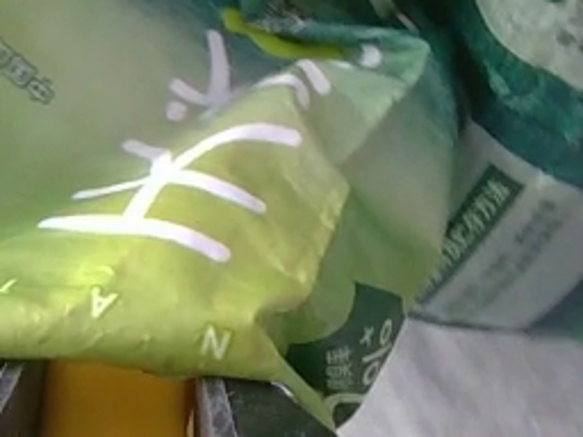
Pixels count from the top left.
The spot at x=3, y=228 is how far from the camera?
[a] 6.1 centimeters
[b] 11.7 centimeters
[b] 11.7 centimeters
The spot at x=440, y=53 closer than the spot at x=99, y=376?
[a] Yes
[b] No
[b] No
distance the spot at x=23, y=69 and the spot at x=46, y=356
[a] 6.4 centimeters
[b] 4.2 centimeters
[b] 4.2 centimeters
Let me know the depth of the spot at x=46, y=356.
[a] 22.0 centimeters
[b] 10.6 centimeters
[b] 10.6 centimeters
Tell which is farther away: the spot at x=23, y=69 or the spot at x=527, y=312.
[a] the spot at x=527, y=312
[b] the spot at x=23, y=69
[a] the spot at x=527, y=312
